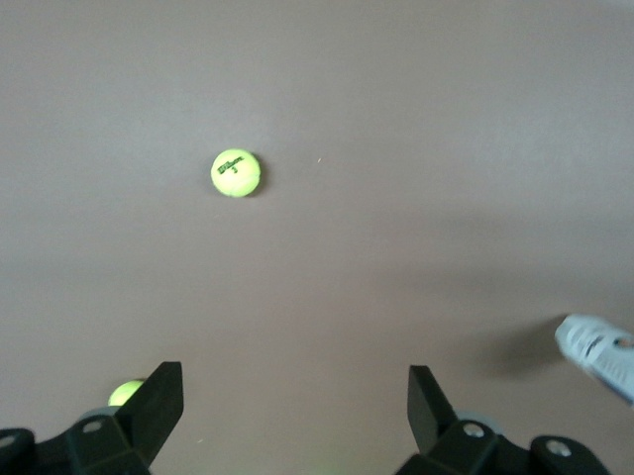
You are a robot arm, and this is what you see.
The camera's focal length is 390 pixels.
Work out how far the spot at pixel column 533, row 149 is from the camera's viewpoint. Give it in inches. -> 22.5 inches
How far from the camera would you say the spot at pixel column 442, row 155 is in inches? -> 22.8 inches
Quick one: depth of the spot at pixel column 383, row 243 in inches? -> 23.8 inches
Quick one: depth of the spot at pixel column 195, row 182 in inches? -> 23.6 inches
